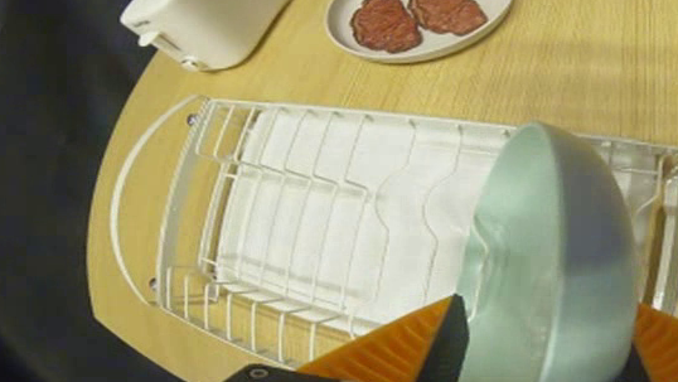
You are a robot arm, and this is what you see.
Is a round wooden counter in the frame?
yep
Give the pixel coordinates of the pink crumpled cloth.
no pink crumpled cloth in view
